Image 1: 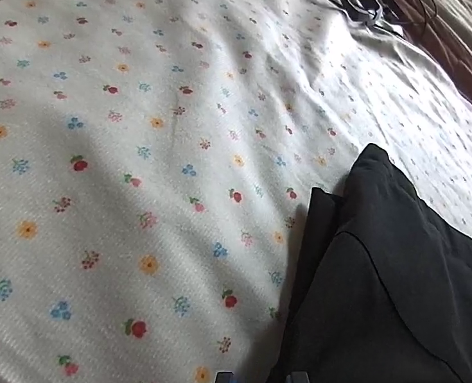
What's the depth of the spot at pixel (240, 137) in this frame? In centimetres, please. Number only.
22.0
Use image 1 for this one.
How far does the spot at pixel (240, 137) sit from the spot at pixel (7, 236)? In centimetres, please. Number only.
13.4
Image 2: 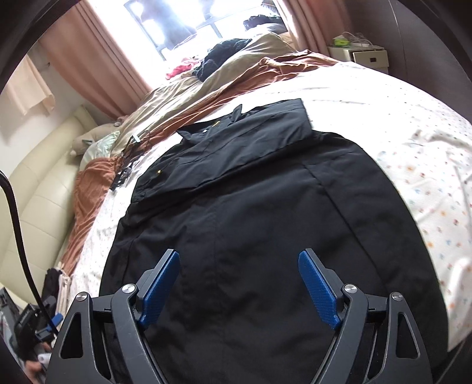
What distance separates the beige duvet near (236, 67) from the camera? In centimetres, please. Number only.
73.8
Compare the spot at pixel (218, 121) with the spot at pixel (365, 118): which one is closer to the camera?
spot at pixel (365, 118)
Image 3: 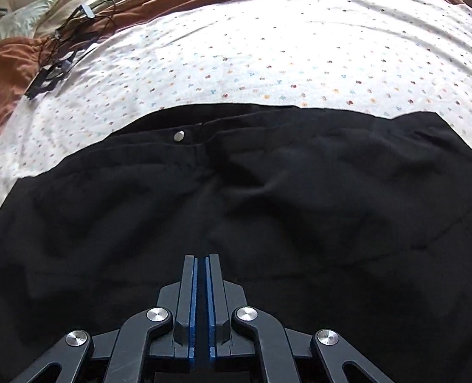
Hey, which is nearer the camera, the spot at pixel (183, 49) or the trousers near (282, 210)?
trousers near (282, 210)
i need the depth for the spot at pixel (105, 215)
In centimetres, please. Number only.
22.0
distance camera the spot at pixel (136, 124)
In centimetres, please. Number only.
26.2
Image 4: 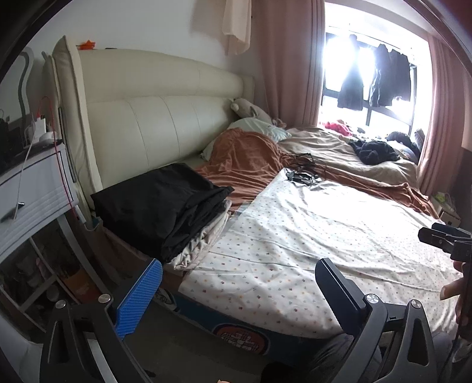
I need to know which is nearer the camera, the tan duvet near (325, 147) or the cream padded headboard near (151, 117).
cream padded headboard
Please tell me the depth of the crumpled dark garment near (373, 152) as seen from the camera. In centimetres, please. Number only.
110.9
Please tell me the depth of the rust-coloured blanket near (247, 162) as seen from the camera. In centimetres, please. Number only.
97.8
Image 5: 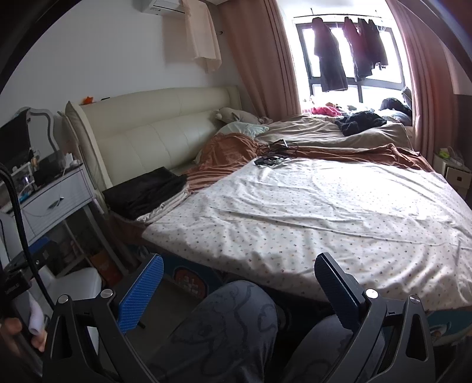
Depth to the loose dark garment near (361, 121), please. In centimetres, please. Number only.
108.9
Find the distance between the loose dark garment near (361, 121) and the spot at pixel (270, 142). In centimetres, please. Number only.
78.9
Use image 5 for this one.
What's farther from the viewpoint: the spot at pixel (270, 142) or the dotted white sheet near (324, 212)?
spot at pixel (270, 142)
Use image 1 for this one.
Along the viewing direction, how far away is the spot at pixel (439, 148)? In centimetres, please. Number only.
40.8
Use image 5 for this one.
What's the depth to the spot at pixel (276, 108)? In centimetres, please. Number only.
171.8
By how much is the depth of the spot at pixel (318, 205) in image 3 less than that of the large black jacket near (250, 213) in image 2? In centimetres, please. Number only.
6.5
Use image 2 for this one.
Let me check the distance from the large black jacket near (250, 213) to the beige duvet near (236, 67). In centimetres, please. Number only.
85.1
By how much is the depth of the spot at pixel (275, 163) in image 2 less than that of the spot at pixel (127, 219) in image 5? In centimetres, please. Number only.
30.4
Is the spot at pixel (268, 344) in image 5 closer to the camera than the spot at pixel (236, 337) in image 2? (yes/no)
no
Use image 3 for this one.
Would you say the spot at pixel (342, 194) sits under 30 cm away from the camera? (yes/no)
yes
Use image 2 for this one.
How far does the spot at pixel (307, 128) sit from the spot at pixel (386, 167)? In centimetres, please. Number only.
16.0
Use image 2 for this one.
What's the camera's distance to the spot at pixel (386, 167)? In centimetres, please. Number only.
20.1
